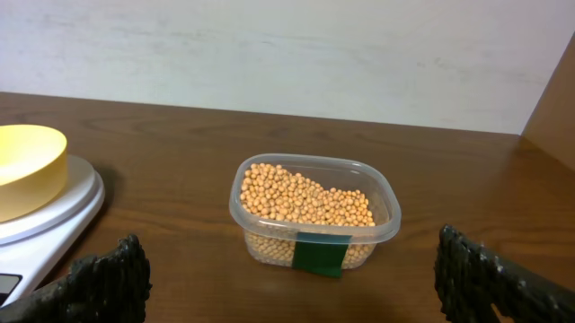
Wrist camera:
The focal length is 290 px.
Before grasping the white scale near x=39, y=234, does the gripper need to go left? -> yes
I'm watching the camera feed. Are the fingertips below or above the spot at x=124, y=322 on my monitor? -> above
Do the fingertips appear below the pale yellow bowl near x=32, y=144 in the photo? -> yes
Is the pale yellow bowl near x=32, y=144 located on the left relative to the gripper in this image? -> yes
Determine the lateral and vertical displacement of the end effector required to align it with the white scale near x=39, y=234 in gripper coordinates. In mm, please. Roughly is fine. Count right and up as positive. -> [-229, -103]
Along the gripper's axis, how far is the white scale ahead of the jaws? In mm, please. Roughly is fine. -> 141
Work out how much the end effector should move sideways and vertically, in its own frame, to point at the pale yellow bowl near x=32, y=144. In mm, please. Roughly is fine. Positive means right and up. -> [-271, -41]
